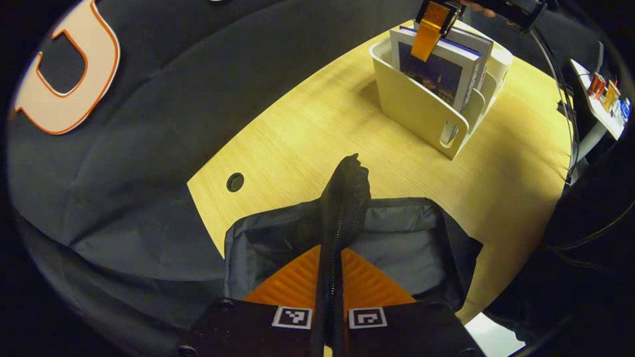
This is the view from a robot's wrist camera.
how far past the spot at (400, 86) is the spot at (500, 103), depth-wise
Tell me briefly. -> 2.1 inches.
Estimate the true distance between the spot at (400, 86) and the spot at (500, 103). Answer in a sentence. -> They're about 14.3 inches apart.
How far into the scene is the spot at (182, 67), counting from the camera? Tell me briefly. -> Around 12.7 inches.
